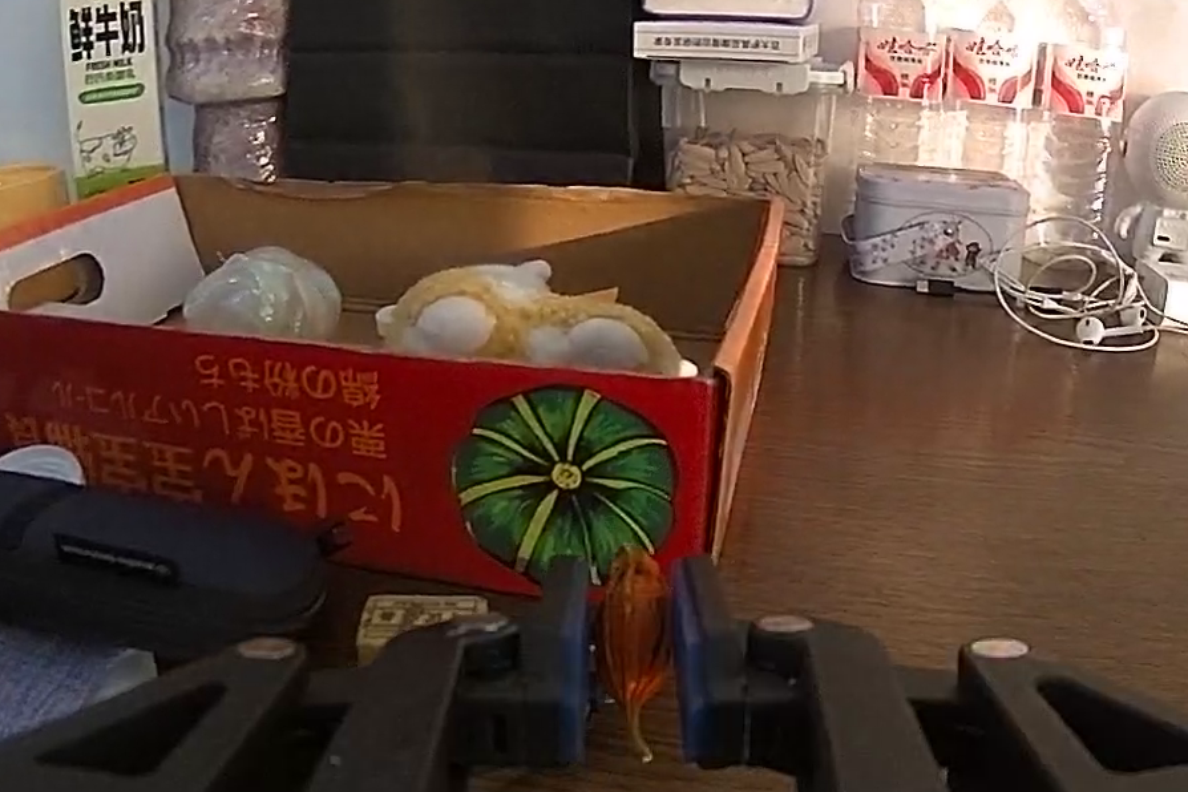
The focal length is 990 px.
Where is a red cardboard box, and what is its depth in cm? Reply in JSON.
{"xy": [308, 439], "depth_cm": 26.2}
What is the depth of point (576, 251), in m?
0.47
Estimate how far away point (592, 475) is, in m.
0.25
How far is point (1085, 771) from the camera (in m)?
0.06
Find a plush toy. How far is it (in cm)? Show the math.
Position in the image: (521, 326)
Opposite edges: (395, 300), (657, 323)
Size in pixels = √((657 − 395)² + (323 − 300)²) = 263 px
Real size ≈ 9.2 cm
Depth = focal length × real size / size in pixels = 990 × 9.2 / 263 = 34.6 cm
